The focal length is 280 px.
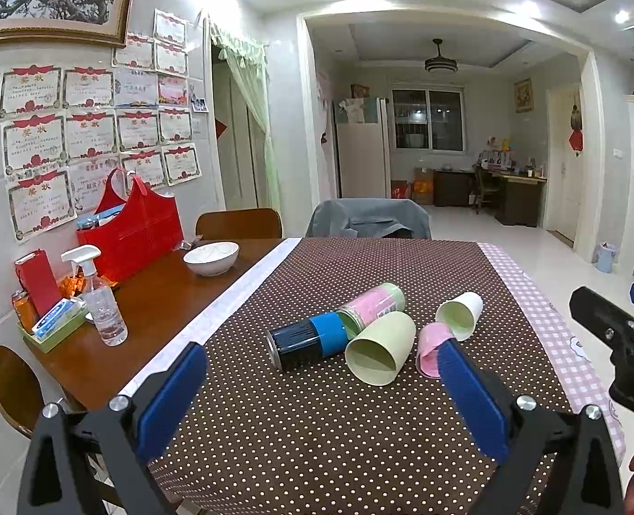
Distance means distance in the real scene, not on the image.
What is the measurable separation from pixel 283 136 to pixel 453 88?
3694mm

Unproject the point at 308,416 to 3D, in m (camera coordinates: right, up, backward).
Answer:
(-0.011, -0.199, -0.312)

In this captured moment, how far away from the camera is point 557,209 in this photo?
2874mm

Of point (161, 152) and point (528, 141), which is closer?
point (161, 152)

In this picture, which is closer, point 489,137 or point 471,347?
point 471,347

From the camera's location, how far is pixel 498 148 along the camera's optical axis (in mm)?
4017

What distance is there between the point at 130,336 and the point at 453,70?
4.165 metres

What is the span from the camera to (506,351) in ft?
1.201

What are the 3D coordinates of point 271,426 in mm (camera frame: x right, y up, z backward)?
(-57, -209, -300)

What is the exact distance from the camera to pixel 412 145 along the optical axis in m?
4.608

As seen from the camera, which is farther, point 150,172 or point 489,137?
point 489,137

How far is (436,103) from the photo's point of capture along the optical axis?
4156mm

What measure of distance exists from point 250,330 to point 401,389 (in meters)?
0.290

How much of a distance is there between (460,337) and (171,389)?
0.447 meters

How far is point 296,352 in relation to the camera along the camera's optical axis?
37.1cm

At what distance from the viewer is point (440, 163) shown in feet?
14.953

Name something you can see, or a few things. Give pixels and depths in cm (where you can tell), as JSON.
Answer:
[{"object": "brown dotted tablecloth", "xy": [318, 437], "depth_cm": 28.1}, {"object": "red bag", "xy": [133, 231], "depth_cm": 80.3}, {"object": "pink cup", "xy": [430, 350], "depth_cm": 34.3}, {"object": "pale green cup", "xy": [380, 347]}, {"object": "white bowl", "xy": [210, 257]}, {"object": "white cup", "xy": [460, 315], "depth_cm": 41.2}]

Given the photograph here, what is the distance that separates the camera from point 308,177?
2.506 meters
